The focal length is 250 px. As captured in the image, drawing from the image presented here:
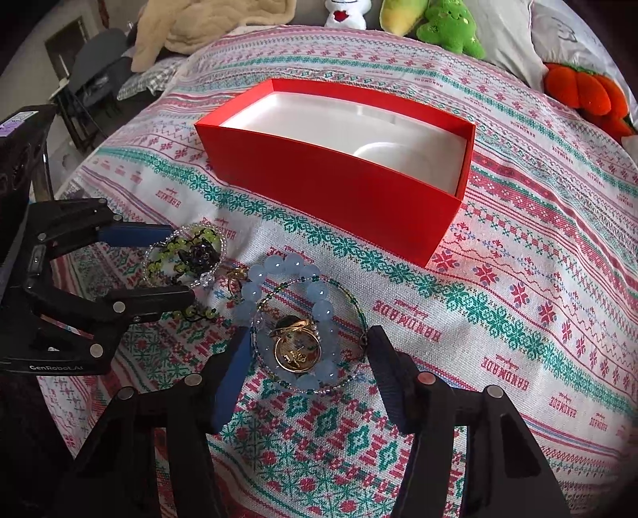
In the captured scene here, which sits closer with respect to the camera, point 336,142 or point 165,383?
point 165,383

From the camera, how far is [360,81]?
0.224 m

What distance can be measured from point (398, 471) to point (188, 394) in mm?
101

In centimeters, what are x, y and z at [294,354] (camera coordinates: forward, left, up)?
(12.2, 0.9, -4.4)

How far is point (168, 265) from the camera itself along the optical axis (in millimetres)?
154

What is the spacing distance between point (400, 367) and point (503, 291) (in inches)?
3.64

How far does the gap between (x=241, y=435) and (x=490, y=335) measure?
14.6cm

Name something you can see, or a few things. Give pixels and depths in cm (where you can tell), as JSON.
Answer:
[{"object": "pale blue bead bracelet", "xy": [287, 315]}, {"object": "patterned bedspread", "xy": [518, 319], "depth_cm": 10.8}]

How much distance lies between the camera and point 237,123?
167 mm

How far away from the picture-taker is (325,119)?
160 mm

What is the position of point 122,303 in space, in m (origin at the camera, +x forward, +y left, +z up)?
(0.096, 0.096, -0.018)

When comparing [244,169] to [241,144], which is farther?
[244,169]

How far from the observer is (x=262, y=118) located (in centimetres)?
17.1

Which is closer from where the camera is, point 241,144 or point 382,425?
point 382,425

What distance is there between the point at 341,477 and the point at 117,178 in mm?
357

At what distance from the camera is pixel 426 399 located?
65mm

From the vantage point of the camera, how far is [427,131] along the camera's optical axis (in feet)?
0.452

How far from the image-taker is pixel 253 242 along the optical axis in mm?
152
